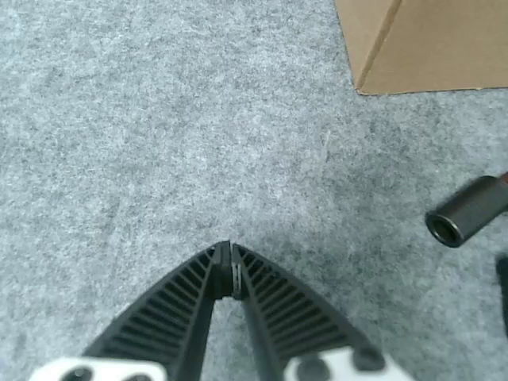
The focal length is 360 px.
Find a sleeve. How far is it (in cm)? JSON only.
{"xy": [468, 210], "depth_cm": 15.4}
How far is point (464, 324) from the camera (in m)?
0.153
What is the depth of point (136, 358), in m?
0.077
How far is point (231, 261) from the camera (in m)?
0.119
